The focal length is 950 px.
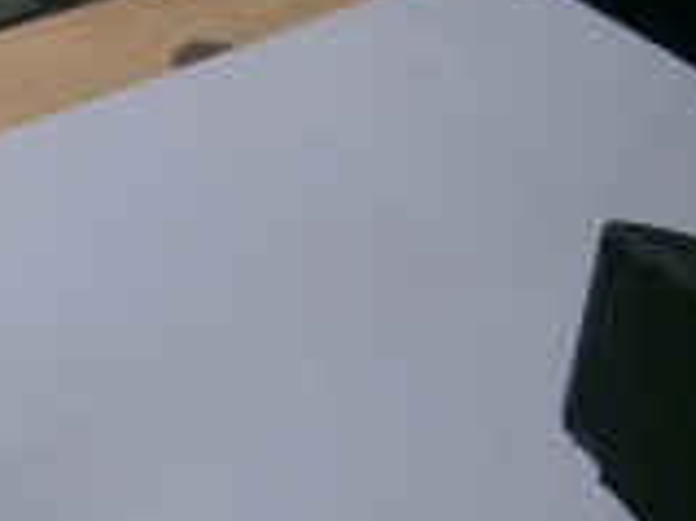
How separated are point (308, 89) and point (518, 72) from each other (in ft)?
0.464

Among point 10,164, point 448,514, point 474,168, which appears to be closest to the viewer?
point 448,514

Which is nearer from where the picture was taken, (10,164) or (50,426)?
(50,426)

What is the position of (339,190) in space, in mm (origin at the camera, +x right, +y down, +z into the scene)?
(-7, -33, 471)

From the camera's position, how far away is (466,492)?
35.9 cm

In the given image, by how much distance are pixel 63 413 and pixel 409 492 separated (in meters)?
0.129

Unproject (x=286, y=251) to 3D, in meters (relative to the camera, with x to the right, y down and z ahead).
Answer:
(-0.029, -0.004, 0.428)

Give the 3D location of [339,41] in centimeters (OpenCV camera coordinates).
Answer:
(-0.9, -12.5, 57.6)

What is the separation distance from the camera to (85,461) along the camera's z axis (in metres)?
0.315

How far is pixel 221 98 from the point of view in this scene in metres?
0.502

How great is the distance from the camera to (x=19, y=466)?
0.305m

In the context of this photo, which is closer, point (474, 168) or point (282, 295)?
point (282, 295)

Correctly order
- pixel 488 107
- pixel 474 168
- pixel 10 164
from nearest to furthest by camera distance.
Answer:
pixel 10 164 → pixel 474 168 → pixel 488 107

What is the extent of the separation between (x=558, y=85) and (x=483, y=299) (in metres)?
0.211

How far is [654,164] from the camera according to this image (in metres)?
0.571

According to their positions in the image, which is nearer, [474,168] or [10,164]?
[10,164]

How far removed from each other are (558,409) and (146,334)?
6.65 inches

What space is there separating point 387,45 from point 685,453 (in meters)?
0.513

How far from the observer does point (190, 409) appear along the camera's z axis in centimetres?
34.7

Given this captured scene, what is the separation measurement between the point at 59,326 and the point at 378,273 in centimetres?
14.7

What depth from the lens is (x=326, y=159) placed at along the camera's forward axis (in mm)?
488

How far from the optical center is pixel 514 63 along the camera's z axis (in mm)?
613

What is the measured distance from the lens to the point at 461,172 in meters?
0.512
